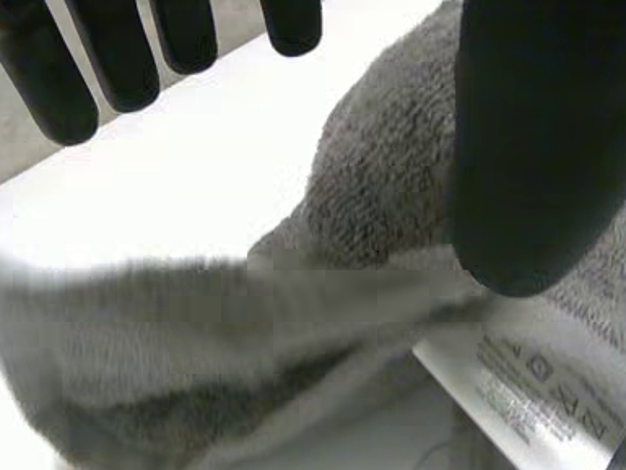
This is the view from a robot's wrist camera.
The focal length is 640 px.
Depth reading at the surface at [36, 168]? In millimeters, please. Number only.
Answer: 615
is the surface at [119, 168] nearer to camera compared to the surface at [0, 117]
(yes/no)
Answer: yes
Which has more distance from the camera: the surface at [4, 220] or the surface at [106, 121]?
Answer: surface at [106, 121]
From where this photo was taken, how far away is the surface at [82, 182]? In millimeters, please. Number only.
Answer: 532
